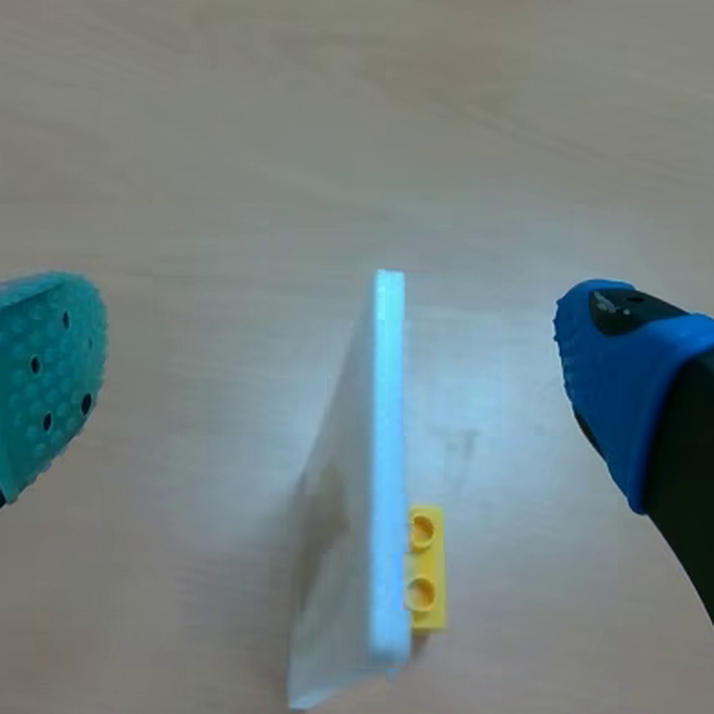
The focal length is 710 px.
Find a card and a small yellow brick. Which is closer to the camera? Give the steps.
Card: at (358, 509), depth ≈ 11.2 cm
Small yellow brick: at (424, 565), depth ≈ 19.8 cm
Compare the depths: 11.2 < 19.8
Closer: card
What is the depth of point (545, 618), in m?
0.213
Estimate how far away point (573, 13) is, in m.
0.368
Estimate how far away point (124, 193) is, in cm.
26.0
